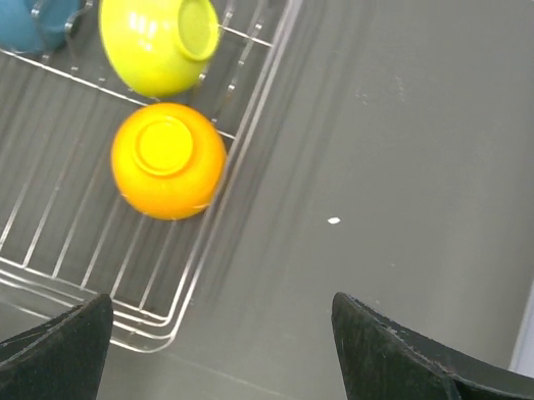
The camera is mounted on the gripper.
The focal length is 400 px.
how far do I still have to push forward to be even with the yellow-green bowl at (160, 43)
Measure in cm. Just the number.
25.7

Is the gripper going to be short of the orange bowl at (166, 150) even after moving 15 centimetres in the direction it points?
Yep.

how much further does the gripper need to advance to be level with the blue bowl at (5, 22)
Measure in cm. Just the number.
29.4

So if I just push forward from here, do I pass within 3 centimetres of the yellow-green bowl at (160, 43)?
Nope.

side-to-side offset of the blue bowl at (5, 22) from fingertips
Measure in cm.
19.3 to the left

Right or left: which way to slide the gripper toward the orange bowl at (166, 150)?
left

